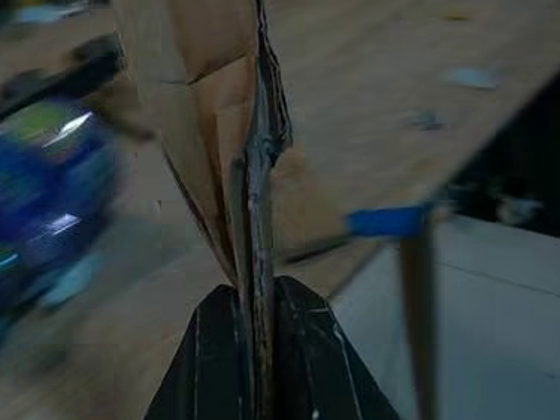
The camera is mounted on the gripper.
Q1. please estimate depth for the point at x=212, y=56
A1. The camera's distance to the point at x=212, y=56 comes out to 125 millimeters.

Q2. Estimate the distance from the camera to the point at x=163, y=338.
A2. From the look of it, the point at x=163, y=338 is 262 millimeters from the camera.

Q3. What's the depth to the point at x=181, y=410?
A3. The photo places the point at x=181, y=410 at a depth of 74 millimeters.

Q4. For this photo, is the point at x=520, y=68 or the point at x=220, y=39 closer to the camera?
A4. Comparing the point at x=520, y=68 with the point at x=220, y=39, the nearer to the camera is the point at x=220, y=39.

